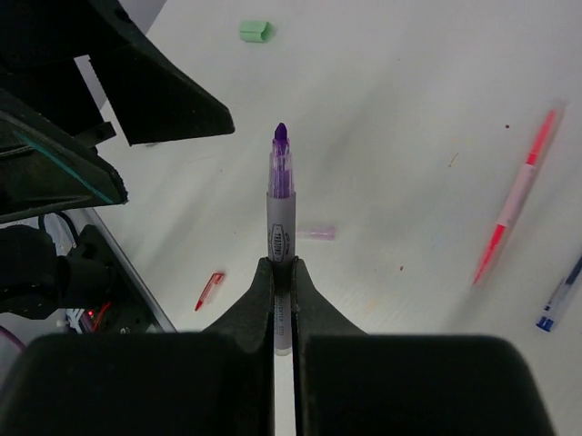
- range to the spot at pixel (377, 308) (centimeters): 29.1
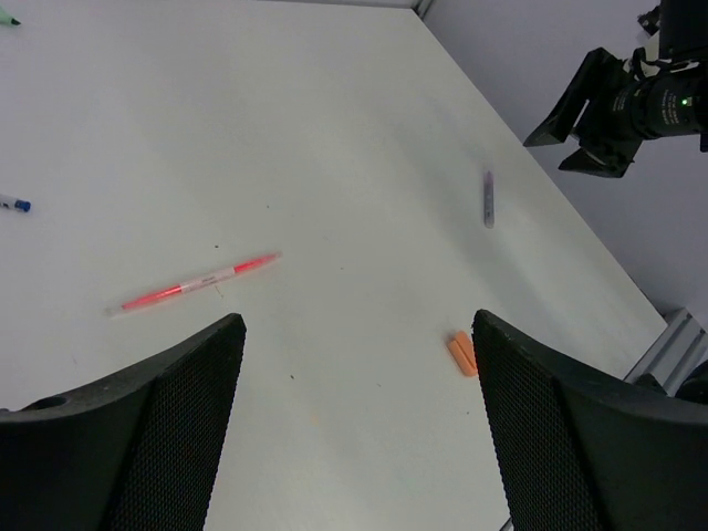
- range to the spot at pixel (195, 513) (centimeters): 10.5
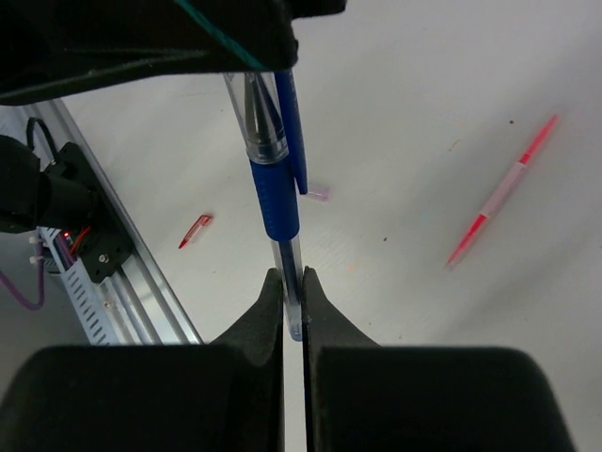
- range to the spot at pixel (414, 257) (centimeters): 30.6
